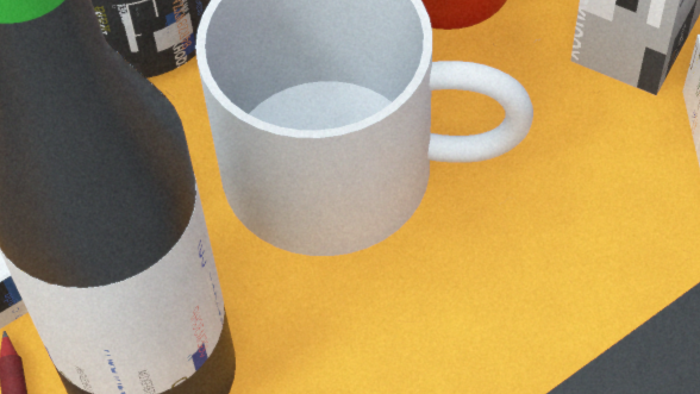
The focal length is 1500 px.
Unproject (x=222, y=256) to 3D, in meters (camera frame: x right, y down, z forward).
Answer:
(-0.047, 0.022, 0.560)

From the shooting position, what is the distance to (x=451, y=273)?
0.553 m

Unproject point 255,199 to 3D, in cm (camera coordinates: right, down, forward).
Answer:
(-3.4, 0.1, 53.9)

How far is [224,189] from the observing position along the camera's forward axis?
1.872 feet

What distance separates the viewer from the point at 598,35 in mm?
580

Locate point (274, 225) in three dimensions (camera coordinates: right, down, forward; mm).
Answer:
(-27, 10, 548)

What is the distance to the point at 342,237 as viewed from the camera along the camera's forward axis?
1.799 feet

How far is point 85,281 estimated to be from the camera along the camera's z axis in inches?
16.55

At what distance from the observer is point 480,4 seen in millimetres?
599

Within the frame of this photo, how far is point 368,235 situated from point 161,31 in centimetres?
11.3

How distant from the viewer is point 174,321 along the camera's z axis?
1.502 feet

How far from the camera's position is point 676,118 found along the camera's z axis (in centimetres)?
58.6

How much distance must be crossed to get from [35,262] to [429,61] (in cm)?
15.9

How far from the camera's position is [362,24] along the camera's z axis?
1.837 feet
